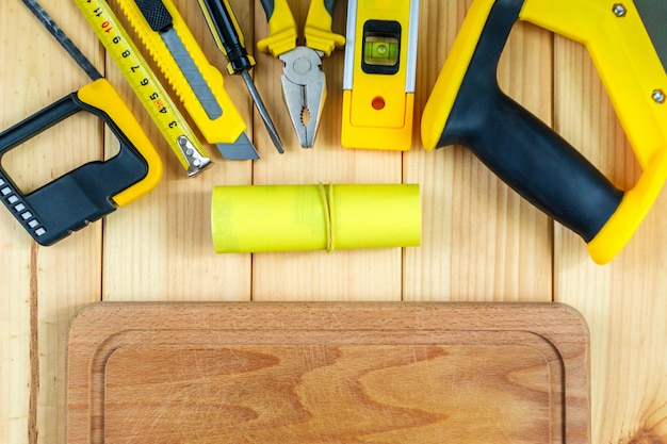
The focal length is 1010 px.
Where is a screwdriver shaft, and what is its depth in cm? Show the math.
Location: (262, 111)
Endpoints: (243, 71), (282, 152)
Span in pixels = √((282 − 243)² + (152 − 71)²) = 90 px
Physical span ≈ 5.3 cm
Depth = focal length × physical span ÷ span in pixels = 1010 × 5.3 ÷ 90 = 59.5 cm
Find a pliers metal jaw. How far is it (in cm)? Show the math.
Location: (304, 91)
Endpoints: (301, 46), (307, 147)
Span in pixels = √((307 − 301)² + (147 − 46)²) = 101 px
Physical span ≈ 5.9 cm
Depth = focal length × physical span ÷ span in pixels = 1010 × 5.9 ÷ 101 = 59.0 cm
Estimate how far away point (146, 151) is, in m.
0.59
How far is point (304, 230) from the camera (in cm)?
58.0
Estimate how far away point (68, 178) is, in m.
0.59
